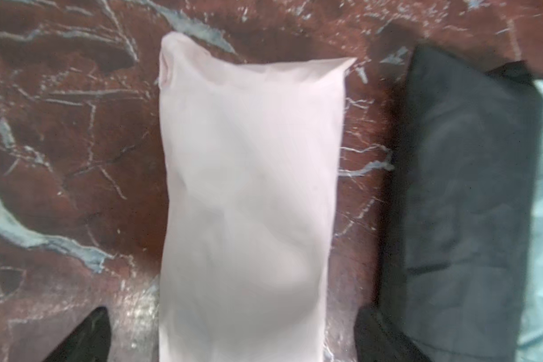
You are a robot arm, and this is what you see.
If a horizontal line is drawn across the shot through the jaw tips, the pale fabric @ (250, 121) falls above it.
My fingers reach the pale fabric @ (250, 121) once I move 0.6 centimetres to the right, 5.0 centimetres up and 3.0 centimetres forward.
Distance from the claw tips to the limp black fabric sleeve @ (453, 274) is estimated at 10.2 centimetres.
